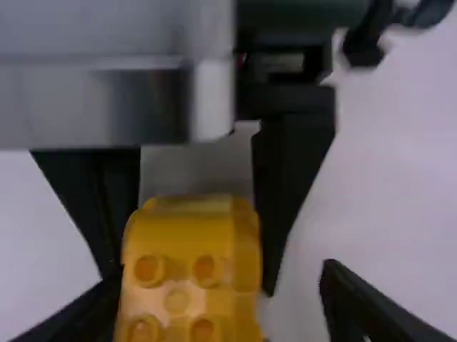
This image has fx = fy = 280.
Question: Could you tell me the side and height adjustment to line the gripper up with the orange-yellow block?
Answer: left 13 mm; up 14 mm

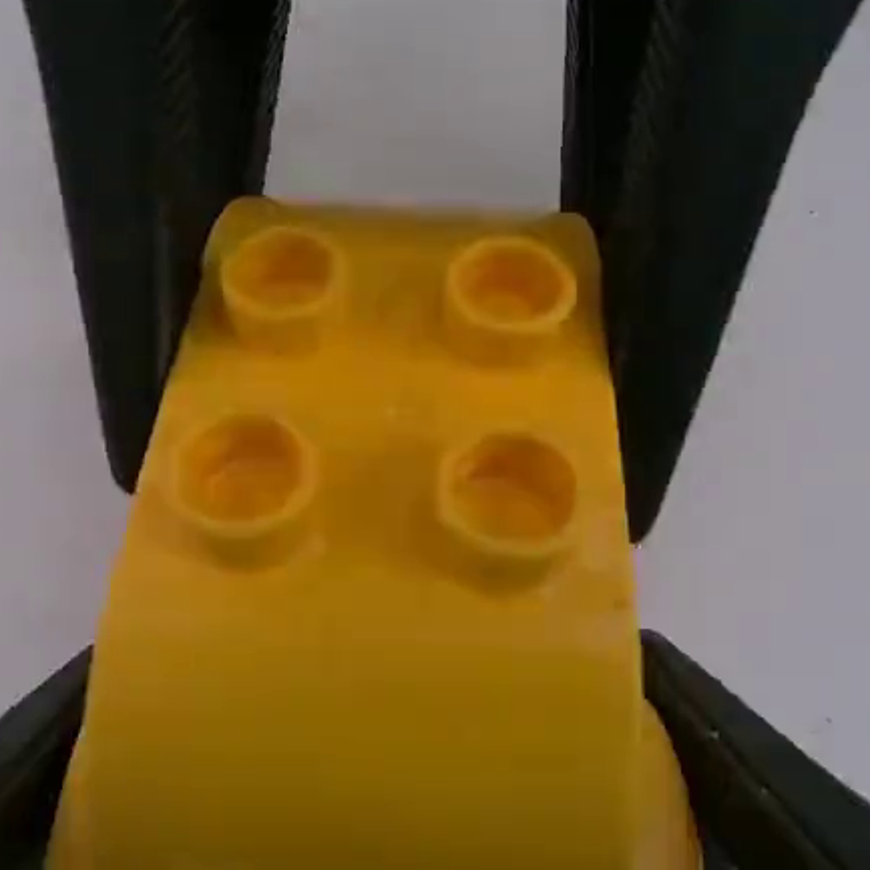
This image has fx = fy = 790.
Question: Could you tell me the side and height adjustment to line the gripper up with the yellow block assembly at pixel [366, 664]?
Answer: left 1 mm; up 35 mm

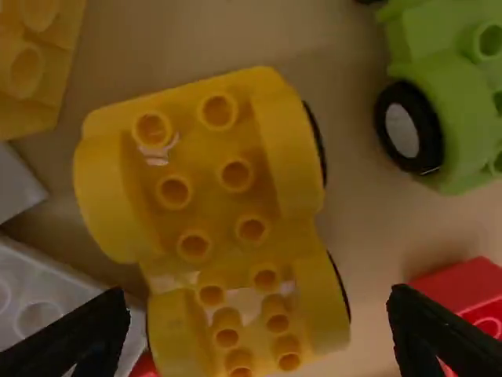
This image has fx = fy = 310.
Question: Could you tell me the side and height adjustment to line the gripper up with the yellow wheeled block at pixel [199, 188]?
Answer: left 15 mm; up 39 mm

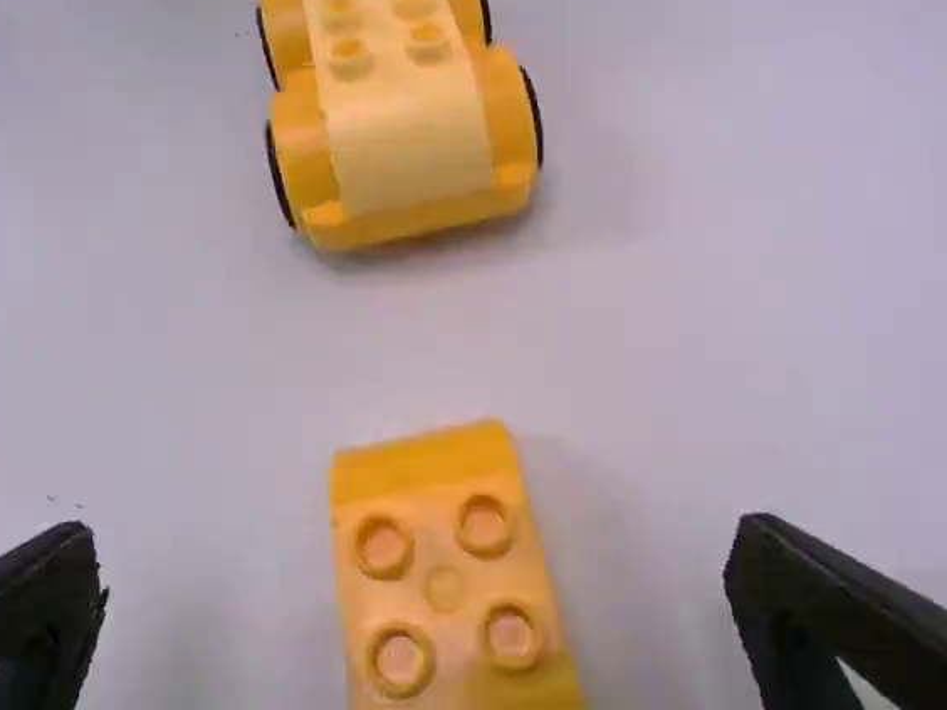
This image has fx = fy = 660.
Question: Could you tell me the side and height adjustment to line the gripper up with the orange-yellow block at pixel [452, 625]?
Answer: right 5 mm; down 7 mm

